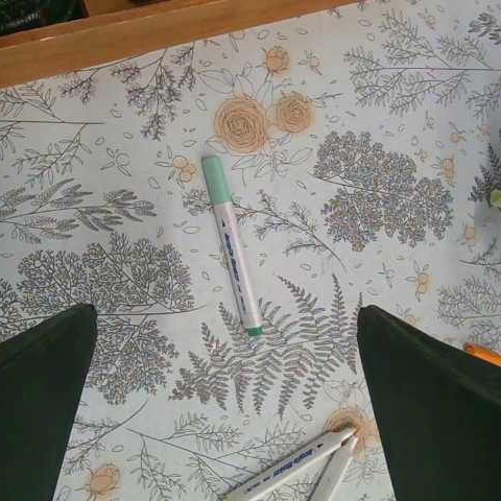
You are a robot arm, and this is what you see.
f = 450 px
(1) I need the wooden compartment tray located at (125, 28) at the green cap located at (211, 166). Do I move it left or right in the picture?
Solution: Right.
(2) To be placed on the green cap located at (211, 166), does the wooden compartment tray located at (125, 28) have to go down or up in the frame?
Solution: Down.
